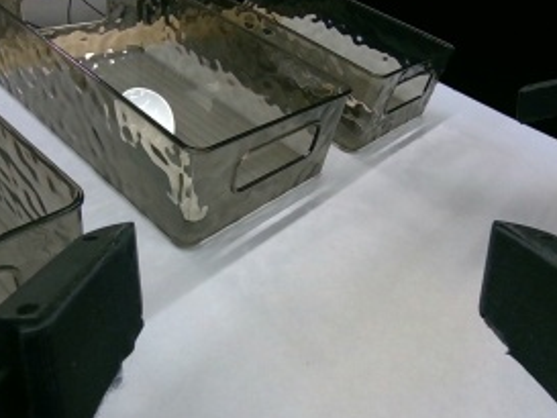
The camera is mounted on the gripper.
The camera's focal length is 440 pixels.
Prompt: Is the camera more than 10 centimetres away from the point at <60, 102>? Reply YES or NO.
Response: YES

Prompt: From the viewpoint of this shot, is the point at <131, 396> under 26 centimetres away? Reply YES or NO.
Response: YES

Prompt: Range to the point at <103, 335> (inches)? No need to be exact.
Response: 3 inches

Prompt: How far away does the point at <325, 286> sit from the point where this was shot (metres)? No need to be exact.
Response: 0.28 metres

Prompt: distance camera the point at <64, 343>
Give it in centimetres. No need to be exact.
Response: 7 centimetres

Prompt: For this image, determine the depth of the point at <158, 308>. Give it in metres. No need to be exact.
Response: 0.24 metres

